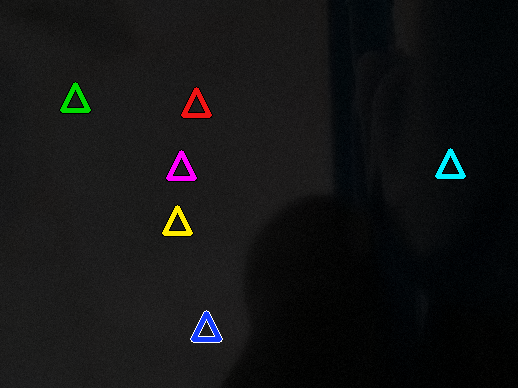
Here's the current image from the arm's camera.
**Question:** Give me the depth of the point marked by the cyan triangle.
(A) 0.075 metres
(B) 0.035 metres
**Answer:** (A) 0.075 metres

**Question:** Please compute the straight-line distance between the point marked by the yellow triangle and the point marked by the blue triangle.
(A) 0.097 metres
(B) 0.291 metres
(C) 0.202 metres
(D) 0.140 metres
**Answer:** (A) 0.097 metres

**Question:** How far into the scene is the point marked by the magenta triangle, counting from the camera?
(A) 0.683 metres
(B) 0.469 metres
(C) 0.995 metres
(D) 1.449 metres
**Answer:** (A) 0.683 metres

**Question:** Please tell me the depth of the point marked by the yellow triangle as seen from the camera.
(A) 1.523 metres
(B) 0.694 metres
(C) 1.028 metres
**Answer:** (B) 0.694 metres

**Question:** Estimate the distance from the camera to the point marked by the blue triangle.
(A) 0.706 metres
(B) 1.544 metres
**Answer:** (A) 0.706 metres

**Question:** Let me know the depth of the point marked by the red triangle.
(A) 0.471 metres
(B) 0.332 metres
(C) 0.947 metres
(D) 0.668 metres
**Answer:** (D) 0.668 metres

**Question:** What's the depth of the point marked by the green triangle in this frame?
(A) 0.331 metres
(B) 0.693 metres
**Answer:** (B) 0.693 metres

